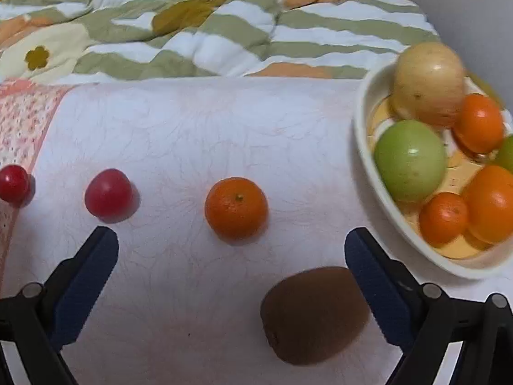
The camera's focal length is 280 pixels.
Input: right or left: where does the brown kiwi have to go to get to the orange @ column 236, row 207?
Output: left
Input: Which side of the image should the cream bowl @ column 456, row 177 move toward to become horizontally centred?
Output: left
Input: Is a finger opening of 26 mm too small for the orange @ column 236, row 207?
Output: yes
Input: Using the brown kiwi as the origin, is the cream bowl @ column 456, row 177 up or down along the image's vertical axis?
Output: up
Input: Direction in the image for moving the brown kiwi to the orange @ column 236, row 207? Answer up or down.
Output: up
